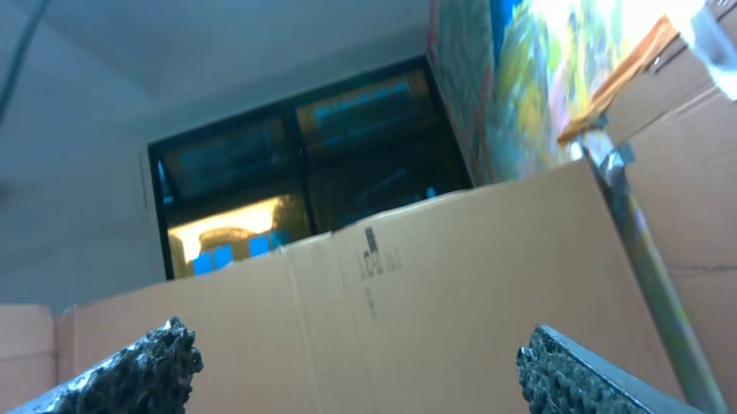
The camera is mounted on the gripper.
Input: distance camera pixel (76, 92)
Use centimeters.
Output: Somewhere near 250.9 cm.
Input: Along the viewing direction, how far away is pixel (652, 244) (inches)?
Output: Roughly 35.2 in from the viewpoint.
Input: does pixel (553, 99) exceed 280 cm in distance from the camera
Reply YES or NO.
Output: NO.
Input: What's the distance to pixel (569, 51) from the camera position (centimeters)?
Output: Around 104.6 cm.
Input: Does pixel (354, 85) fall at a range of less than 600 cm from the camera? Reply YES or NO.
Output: YES.
